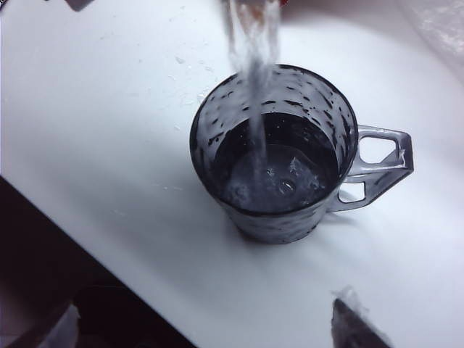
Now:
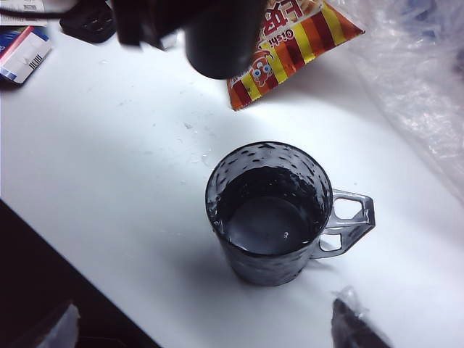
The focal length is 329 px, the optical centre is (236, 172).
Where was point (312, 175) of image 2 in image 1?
[330, 107]
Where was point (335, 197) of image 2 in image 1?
[361, 135]
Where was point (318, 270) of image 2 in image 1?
[336, 224]
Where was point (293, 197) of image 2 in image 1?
[306, 140]
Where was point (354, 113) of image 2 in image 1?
[382, 33]
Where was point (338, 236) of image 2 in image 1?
[361, 185]
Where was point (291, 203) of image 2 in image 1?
[303, 147]
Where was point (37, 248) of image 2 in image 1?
[18, 207]
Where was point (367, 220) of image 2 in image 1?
[402, 164]
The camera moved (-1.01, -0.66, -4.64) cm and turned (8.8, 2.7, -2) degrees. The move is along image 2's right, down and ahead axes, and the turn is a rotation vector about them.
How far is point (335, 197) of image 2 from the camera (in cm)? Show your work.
Same point in image 1: (361, 135)
Lens distortion: small
Without the rotation = (361, 135) rotated by (-8.8, -2.7, 2) degrees = (343, 190)
Shift in x = 343 - 335 = 8 px, too small to triangulate
Estimated depth ≈ 20.6 cm
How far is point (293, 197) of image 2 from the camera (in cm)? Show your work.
Same point in image 1: (306, 140)
Lens distortion: small
Without the rotation = (306, 140) rotated by (-8.8, -2.7, 2) degrees = (290, 193)
Shift in y = 193 - 197 = -4 px, too small to triangulate
Estimated depth ≈ 26.5 cm
